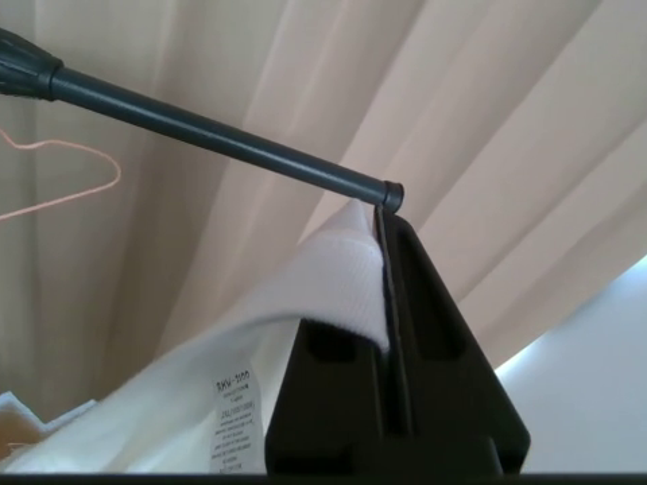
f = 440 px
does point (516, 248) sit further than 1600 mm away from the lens no
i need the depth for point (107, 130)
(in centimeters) around 60.4 cm
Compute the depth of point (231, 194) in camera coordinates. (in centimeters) around 66.9 cm
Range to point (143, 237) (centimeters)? around 74.0 cm
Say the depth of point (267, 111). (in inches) around 22.3 in
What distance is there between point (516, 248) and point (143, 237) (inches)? around 24.5 in
